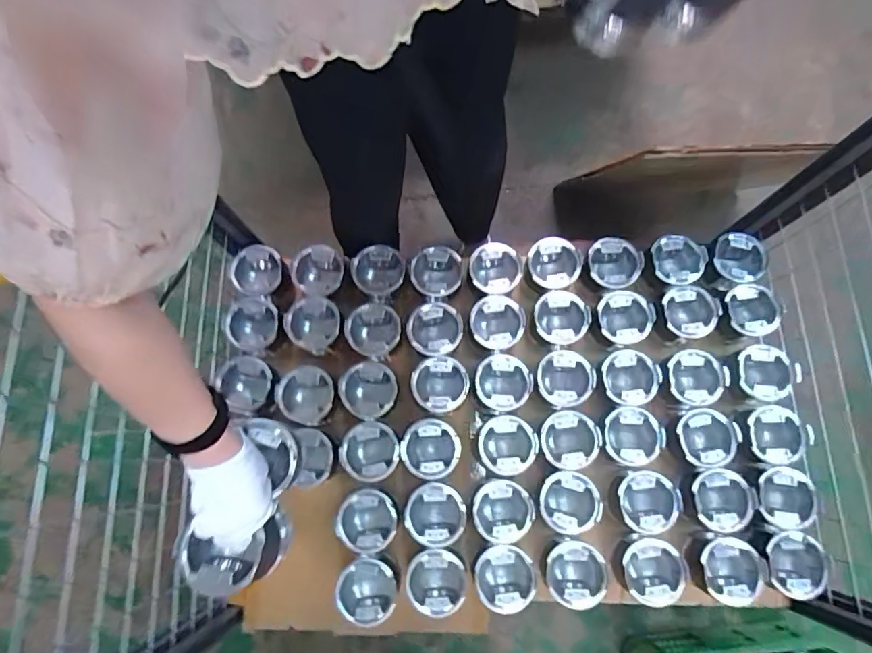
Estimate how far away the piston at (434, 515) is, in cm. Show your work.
Edges: (434, 481), (434, 548)
Actual size ≈ 11.4 cm
Size in pixels = 548 - 481 = 67 px
Focal length ≈ 500 px
Distance = focal length × actual size / size in pixels = 500 × 11.4 / 67 = 85.1 cm
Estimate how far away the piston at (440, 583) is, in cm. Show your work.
Edges: (437, 548), (437, 618)
Actual size ≈ 11.6 cm
Size in pixels = 618 - 548 = 70 px
Distance = focal length × actual size / size in pixels = 500 × 11.6 / 70 = 82.9 cm
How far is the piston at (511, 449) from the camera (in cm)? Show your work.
Edges: (507, 414), (507, 477)
Actual size ≈ 10.8 cm
Size in pixels = 477 - 414 = 63 px
Distance = focal length × actual size / size in pixels = 500 × 10.8 / 63 = 85.7 cm
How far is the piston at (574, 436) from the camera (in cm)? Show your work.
Edges: (540, 440), (601, 440)
Actual size ≈ 10.7 cm
Size in pixels = 601 - 540 = 61 px
Distance = focal length × actual size / size in pixels = 500 × 10.7 / 61 = 87.7 cm
